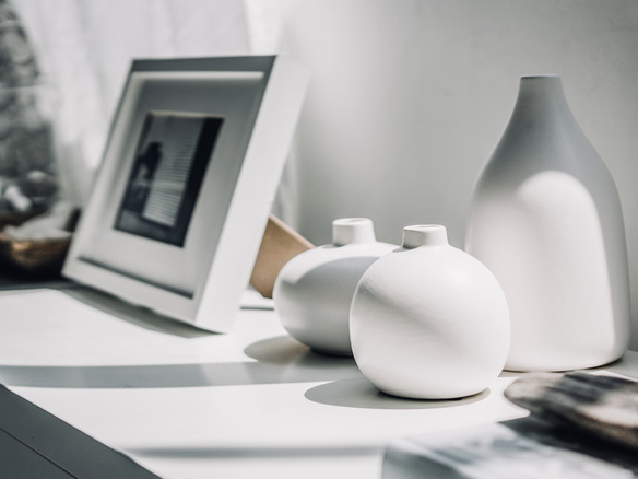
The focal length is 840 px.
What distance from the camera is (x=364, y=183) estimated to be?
43.2 inches

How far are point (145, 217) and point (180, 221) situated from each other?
0.31 ft

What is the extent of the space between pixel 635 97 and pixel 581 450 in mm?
410

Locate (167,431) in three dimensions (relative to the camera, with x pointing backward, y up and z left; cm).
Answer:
(-60, -14, 11)

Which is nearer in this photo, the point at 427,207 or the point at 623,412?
the point at 623,412

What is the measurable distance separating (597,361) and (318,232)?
565 millimetres

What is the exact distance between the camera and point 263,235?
995 millimetres

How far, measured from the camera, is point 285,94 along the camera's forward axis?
0.93 m

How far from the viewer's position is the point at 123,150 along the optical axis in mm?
1173

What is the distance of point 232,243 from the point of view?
905mm

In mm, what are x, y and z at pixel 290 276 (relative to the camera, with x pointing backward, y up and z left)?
(-794, -35, 27)

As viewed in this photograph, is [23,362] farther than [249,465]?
Yes

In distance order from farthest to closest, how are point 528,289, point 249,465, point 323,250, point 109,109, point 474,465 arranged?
point 109,109, point 323,250, point 528,289, point 249,465, point 474,465

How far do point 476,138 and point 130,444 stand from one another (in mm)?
520

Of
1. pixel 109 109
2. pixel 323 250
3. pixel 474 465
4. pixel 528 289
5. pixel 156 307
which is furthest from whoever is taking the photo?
pixel 109 109

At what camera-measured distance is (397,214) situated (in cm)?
104

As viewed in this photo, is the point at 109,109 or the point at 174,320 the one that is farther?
the point at 109,109

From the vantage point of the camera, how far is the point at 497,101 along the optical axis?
0.89 metres

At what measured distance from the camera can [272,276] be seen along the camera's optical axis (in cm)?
101

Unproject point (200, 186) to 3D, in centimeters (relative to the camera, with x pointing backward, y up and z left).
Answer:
(-99, 6, 14)

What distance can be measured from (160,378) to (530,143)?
0.38 metres

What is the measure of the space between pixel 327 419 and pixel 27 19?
134 centimetres

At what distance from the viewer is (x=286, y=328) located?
81 centimetres
